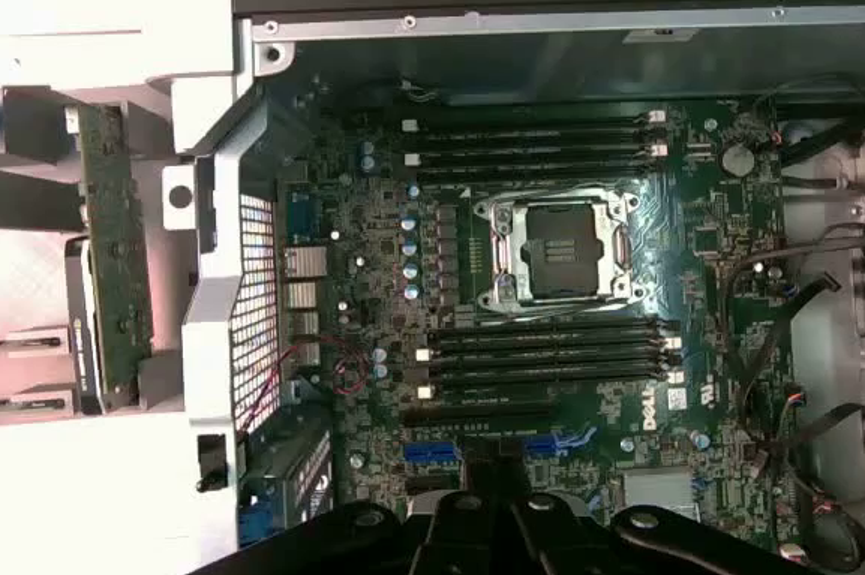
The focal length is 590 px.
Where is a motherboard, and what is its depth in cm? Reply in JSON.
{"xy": [705, 243], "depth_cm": 36.4}
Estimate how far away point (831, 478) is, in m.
0.369
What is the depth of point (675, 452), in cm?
36.1
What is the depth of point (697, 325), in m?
0.363
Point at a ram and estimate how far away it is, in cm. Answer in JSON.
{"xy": [117, 259], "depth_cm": 31.6}
